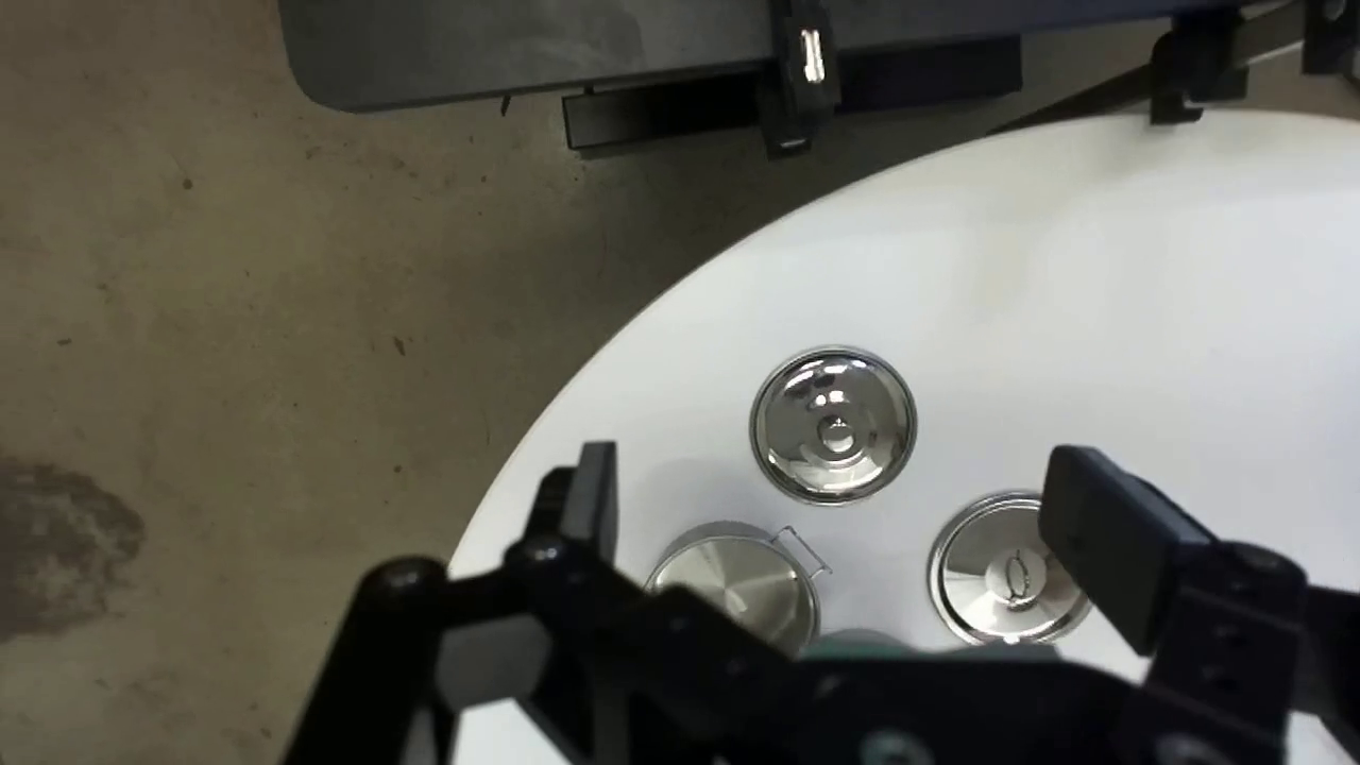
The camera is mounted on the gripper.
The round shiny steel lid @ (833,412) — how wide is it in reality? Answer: 9.5 cm.
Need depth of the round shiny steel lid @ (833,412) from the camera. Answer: 45.0 cm.
